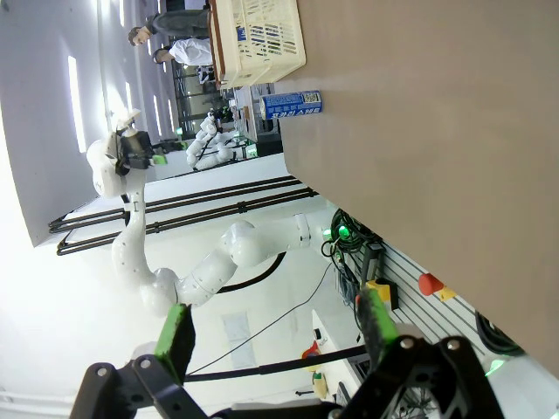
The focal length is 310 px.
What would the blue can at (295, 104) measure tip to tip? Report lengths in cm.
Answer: I'd put the blue can at (295, 104) at 13.9 cm.
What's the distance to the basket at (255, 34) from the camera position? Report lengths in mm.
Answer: Approximately 660 mm.
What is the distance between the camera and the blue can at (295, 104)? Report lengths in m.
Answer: I'd estimate 0.661 m.
